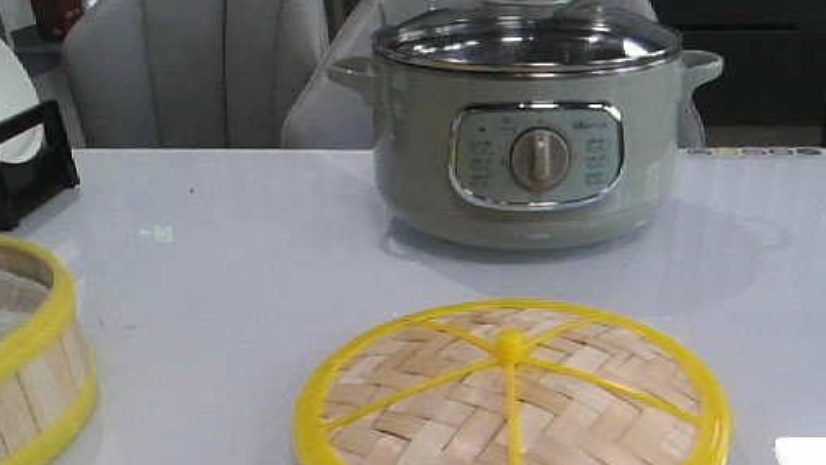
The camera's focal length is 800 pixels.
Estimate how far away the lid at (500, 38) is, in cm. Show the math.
Real size ≈ 22.9 cm
Edge pixels: (372, 41), (678, 35)
Apparent size = √((678 − 372)² + (41 − 35)²) = 306 px
Distance = focal length × real size / apparent size = 800 × 22.9 / 306 = 59.9 cm
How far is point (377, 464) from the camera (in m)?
0.361
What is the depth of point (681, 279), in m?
0.582
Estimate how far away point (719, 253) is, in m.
0.623
